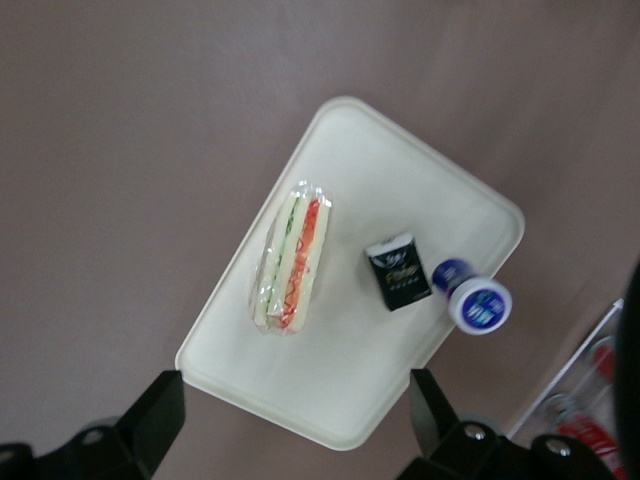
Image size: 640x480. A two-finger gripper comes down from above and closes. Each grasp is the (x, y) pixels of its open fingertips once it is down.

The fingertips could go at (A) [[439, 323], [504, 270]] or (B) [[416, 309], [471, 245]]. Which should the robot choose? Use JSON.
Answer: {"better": "A", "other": "slips"}

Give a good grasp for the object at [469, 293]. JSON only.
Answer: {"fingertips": [[441, 320], [500, 270]]}

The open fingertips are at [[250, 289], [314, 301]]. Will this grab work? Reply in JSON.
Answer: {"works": true}

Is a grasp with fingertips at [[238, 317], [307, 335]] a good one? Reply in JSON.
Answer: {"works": false, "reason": "slips"}

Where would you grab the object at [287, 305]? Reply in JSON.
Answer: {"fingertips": [[255, 254], [326, 272]]}

